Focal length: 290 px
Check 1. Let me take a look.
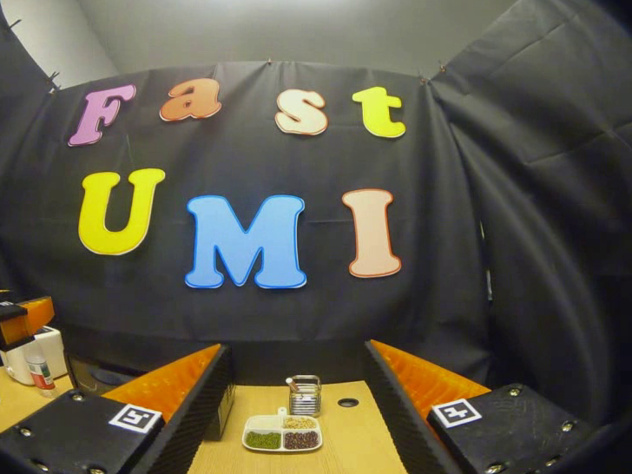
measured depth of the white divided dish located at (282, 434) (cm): 42.3
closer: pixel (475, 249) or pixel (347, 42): pixel (475, 249)
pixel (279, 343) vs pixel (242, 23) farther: pixel (242, 23)
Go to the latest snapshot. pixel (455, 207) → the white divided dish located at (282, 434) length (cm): 89.2
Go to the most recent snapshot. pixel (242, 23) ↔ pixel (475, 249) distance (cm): 243.4
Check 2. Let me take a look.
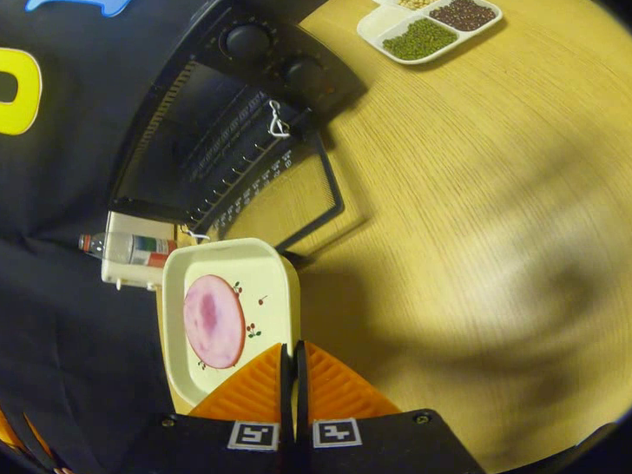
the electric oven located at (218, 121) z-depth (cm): 34.3
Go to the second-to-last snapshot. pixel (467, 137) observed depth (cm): 88.3
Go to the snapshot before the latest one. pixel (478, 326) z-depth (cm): 77.5
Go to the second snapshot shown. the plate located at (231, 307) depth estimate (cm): 17.5
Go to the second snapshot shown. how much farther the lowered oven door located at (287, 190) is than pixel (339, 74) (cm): 9.0
